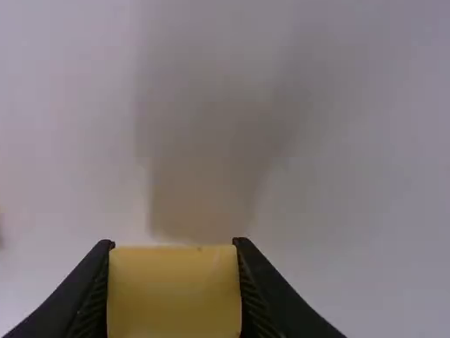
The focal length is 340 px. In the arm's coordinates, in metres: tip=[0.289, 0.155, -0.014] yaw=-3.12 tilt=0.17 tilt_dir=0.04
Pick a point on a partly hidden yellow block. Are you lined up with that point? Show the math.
Partly hidden yellow block: at (173, 294)
Going straight down, the gripper lands at: (178, 258)
Gap right in the picture ≈ 0.002 m
Gap up in the picture ≈ 0.005 m, ignoring height (the point only appears below the landing spot because of the viewpoint)
Picture right, in the arm's axes = (cos(yaw), sin(yaw)) = (cos(-3.12), sin(-3.12)) = (-1.000, -0.022)
Picture up, in the arm's axes = (-sin(yaw), cos(yaw)) = (0.022, -1.000)
Move = gap right × picture right + gap up × picture up = 0.002 × (-1.000, -0.022) + 0.005 × (0.022, -1.000) = (-0.002, -0.005) m
Target = tip + move = (0.289, 0.155) + (-0.002, -0.005) = (0.287, 0.150) m
Distance to move = √((-0.002)² + (-0.005)²) = 0.005 m
Lined up (within 0.02 m)? 0.005 < 0.02, so yes
